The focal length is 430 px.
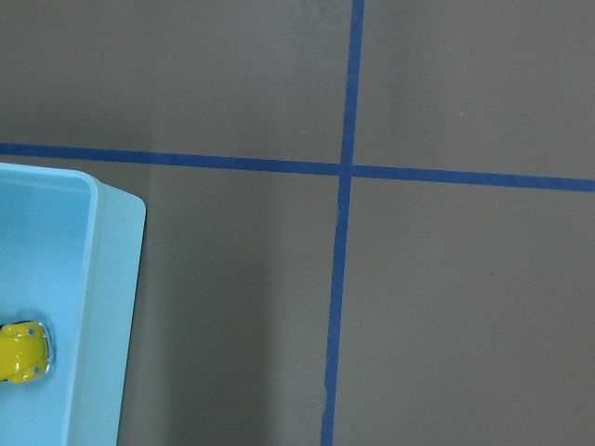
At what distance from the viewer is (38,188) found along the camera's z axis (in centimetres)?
36.6

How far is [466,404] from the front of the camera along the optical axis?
1.161 feet

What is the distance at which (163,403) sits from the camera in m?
0.365

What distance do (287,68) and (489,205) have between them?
0.671 ft

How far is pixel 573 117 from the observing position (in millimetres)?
354

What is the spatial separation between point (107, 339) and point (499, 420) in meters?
0.318

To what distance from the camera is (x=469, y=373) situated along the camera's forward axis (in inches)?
13.94

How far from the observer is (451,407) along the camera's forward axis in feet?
1.162

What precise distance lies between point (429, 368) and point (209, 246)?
21.0 centimetres

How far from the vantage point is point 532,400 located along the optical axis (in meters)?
0.352

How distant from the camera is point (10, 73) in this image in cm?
37.6

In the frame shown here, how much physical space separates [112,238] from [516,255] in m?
0.314

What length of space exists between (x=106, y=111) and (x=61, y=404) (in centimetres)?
25.3

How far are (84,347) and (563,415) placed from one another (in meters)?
0.372

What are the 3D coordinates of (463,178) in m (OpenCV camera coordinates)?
(0.138, -0.035, 0.357)

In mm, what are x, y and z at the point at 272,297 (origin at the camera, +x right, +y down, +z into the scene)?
(-21, 65, 362)

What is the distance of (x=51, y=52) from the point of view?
1.228 ft

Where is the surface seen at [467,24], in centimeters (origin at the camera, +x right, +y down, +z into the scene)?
(14.2, -16.5, 35.8)
